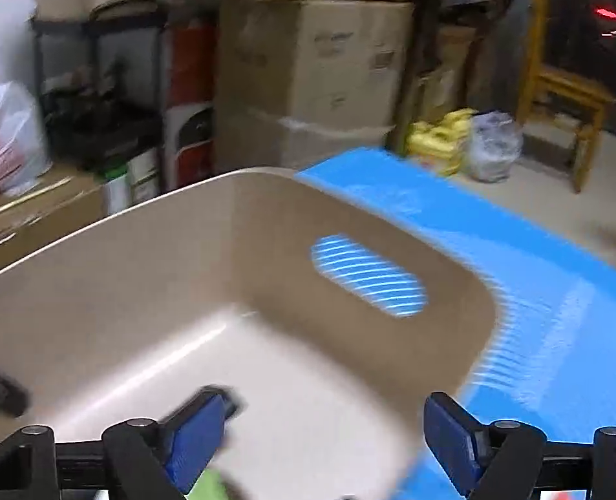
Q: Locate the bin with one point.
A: column 141, row 303
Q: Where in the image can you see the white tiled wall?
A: Not visible
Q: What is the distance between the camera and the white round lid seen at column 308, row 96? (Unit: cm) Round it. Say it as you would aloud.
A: Not visible
